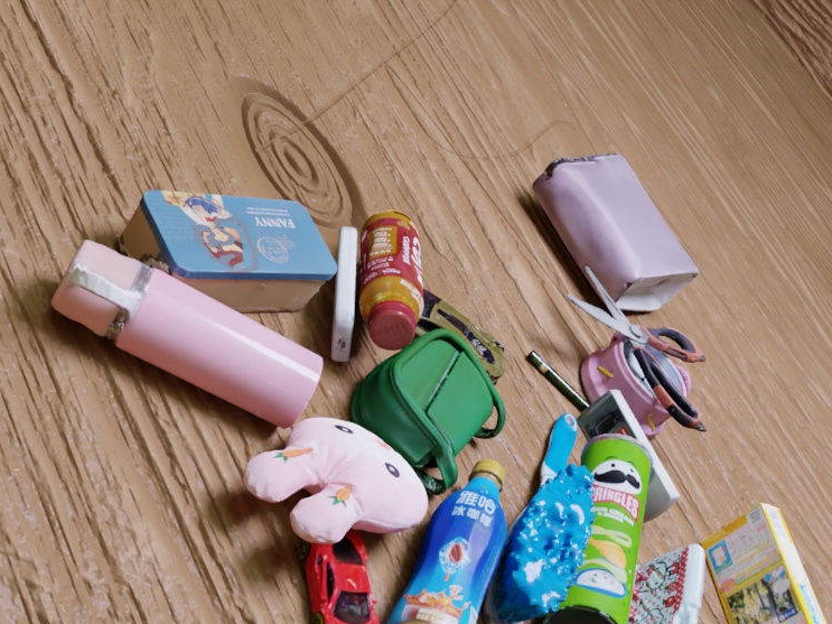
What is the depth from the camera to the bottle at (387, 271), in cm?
93.3
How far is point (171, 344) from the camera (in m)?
0.733
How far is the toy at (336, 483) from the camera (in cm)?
77.2
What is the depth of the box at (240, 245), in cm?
86.7
